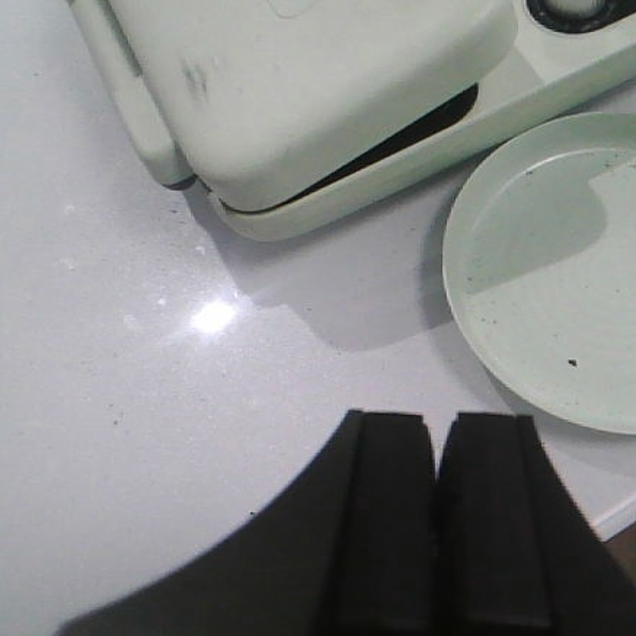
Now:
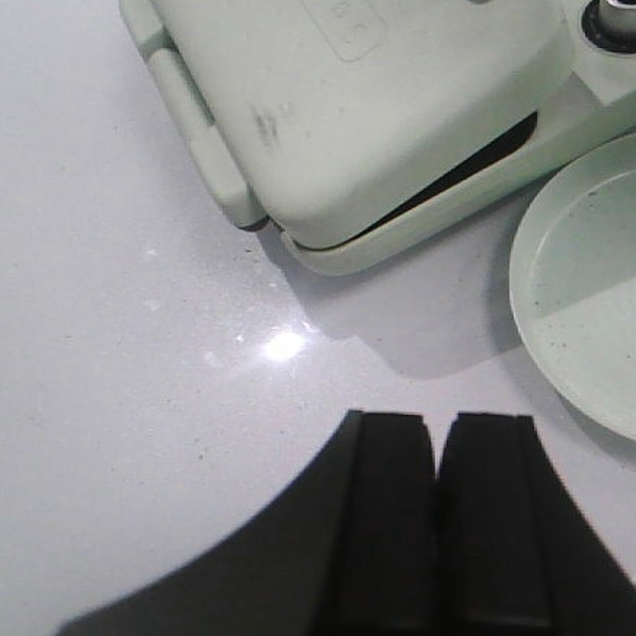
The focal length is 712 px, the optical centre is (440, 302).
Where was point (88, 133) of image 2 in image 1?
[4, 77]
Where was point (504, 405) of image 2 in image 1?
[434, 380]
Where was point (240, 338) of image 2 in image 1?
[162, 301]
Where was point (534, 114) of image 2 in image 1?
[474, 87]
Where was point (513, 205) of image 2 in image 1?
[451, 180]
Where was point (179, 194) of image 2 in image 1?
[102, 148]
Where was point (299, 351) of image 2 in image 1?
[224, 317]
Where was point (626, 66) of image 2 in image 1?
[568, 46]
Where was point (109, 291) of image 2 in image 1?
[22, 247]
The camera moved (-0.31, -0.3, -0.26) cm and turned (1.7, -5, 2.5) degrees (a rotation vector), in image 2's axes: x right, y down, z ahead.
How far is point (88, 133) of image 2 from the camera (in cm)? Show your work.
In image 1: (4, 77)
Lens distortion: small
Corrected for the turn = (4, 77) rotated by (-1.7, 5, -2.5) degrees = (80, 127)
Parallax in x = 80 − 88 = -8 px, too small to triangulate
Estimated depth ≈ 48.8 cm
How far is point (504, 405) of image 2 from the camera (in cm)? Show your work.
In image 1: (434, 380)
Lens distortion: small
Corrected for the turn = (434, 380) rotated by (-1.7, 5, -2.5) degrees = (500, 401)
Parallax in x = 500 − 504 = -4 px, too small to triangulate
Estimated depth ≈ 36.2 cm
